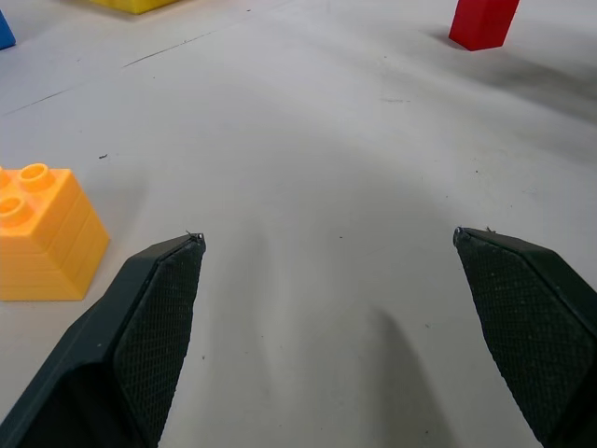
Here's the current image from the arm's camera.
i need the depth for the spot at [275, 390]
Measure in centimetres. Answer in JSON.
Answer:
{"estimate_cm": 11.3}
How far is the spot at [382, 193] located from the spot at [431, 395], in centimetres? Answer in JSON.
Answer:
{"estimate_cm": 9.3}
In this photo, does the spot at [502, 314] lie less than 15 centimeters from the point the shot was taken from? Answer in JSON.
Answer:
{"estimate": true}
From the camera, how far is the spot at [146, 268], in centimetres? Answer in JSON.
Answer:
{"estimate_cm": 7.1}
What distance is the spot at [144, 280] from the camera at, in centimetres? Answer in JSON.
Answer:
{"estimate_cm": 6.8}
